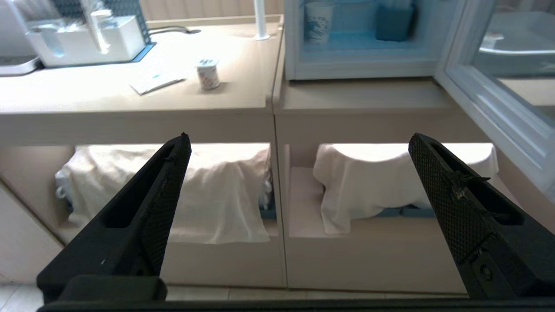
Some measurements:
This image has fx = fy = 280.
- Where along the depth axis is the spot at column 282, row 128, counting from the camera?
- The spot at column 282, row 128 has a depth from the camera of 64.1 cm.
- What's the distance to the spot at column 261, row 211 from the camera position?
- Looking through the camera, the spot at column 261, row 211 is about 96.6 cm away.
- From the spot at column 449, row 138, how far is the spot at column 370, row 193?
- distance from the spot at column 449, row 138 to the spot at column 370, row 193 is roughly 31.6 cm
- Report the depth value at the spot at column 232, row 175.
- The z-distance from the camera to the spot at column 232, row 175 is 89.7 cm.
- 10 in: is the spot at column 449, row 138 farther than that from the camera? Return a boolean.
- true
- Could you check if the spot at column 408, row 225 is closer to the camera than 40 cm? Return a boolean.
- false
